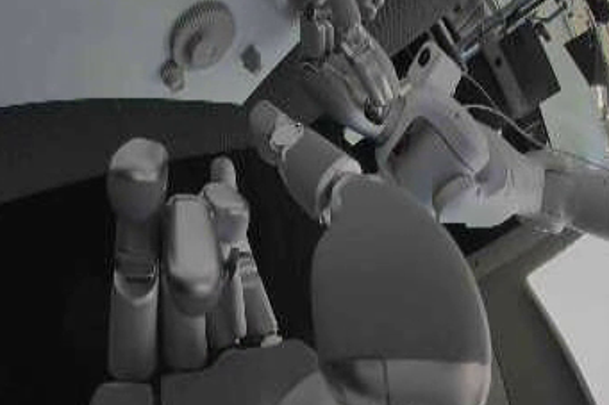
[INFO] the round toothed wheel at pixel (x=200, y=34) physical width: 6 cm
